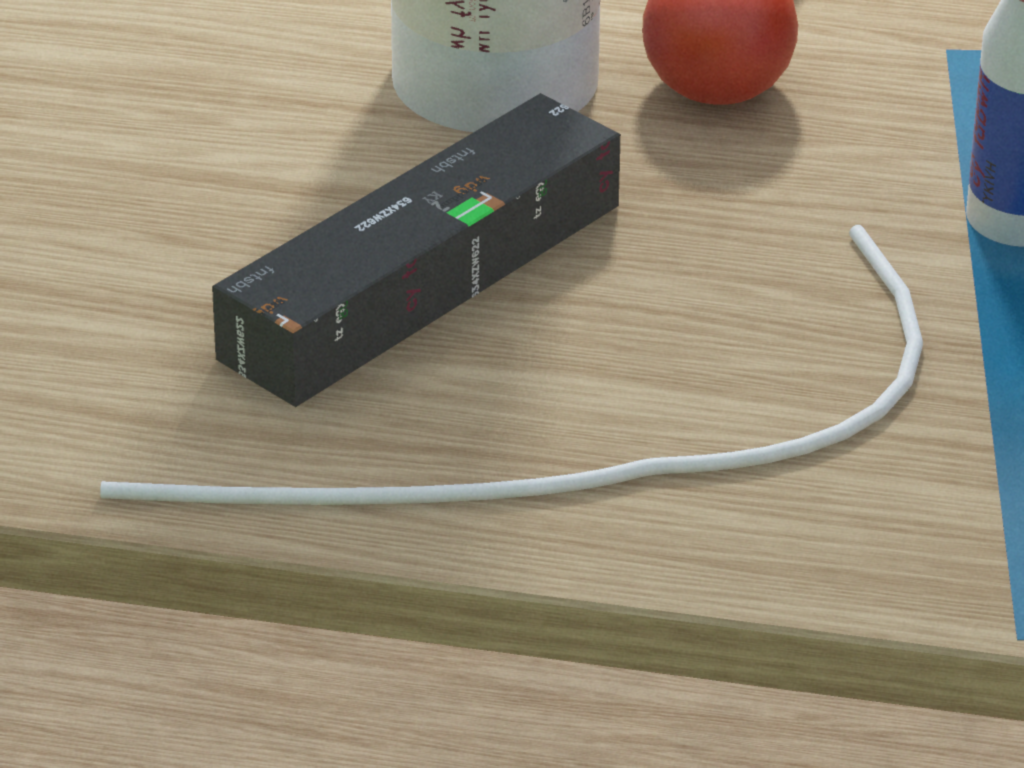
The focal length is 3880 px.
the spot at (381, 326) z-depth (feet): 5
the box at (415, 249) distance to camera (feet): 5
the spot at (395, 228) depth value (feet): 5
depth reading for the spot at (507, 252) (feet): 5
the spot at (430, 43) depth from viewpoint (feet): 5
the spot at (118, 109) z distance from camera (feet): 5
